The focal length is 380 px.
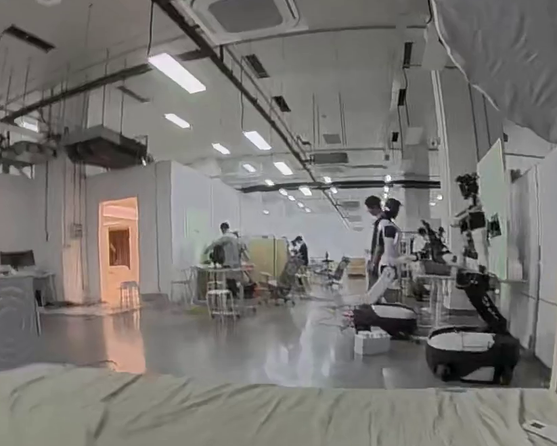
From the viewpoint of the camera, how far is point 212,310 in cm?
555.3

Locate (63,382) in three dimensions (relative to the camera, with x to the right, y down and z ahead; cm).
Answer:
(-72.4, 50.0, 106.7)

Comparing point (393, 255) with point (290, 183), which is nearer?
point (393, 255)

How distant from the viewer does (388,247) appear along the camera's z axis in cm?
404.2

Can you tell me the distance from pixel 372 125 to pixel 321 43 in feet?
6.570

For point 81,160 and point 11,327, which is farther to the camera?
point 81,160

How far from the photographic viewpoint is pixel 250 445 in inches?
27.18

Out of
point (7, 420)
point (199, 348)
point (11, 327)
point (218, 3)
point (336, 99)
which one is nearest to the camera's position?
point (7, 420)

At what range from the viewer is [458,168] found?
5.673 metres

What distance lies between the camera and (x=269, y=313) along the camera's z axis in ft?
19.162

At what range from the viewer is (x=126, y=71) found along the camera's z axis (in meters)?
5.083

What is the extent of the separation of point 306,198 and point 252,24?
4.350 metres

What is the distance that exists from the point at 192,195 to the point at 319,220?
2559 mm

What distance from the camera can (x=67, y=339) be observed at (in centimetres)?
410.0

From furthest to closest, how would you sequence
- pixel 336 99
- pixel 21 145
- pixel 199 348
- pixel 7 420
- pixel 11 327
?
1. pixel 336 99
2. pixel 21 145
3. pixel 199 348
4. pixel 11 327
5. pixel 7 420

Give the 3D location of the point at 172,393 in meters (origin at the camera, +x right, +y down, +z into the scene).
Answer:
(-0.311, 0.489, 1.009)

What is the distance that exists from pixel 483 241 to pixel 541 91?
166.1 cm

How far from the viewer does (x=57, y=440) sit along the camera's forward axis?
0.646 m

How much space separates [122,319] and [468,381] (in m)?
4.890

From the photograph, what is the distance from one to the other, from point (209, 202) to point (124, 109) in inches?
107.45

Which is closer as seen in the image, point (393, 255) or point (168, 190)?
point (393, 255)

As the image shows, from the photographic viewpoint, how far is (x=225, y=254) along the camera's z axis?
6635 mm

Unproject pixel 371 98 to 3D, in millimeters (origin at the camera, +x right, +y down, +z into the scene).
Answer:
(1961, -2695, 7906)
